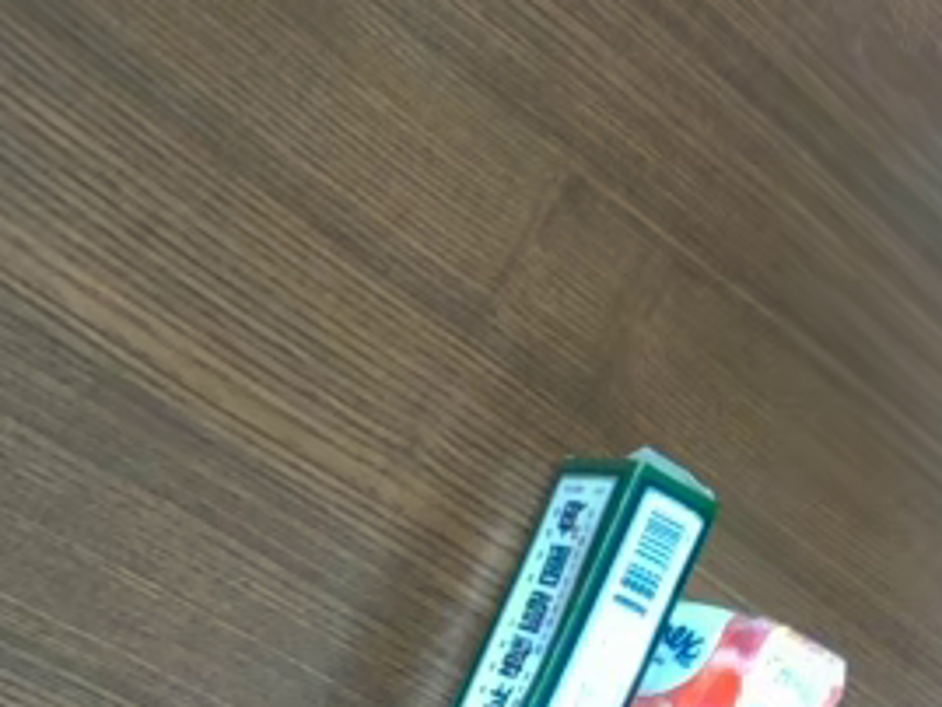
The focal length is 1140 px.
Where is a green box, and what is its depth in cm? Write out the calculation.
Location: (628, 512)
Endpoints: (487, 640), (624, 703)
Size in pixels = √((624 − 487)² + (703 − 640)²) = 151 px
Physical size ≈ 3.4 cm
Distance from the camera = focal length × physical size / size in pixels = 1140 × 3.4 / 151 = 25.7 cm
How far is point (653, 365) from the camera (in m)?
0.288
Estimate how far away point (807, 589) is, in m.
0.309
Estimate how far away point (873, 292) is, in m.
0.316
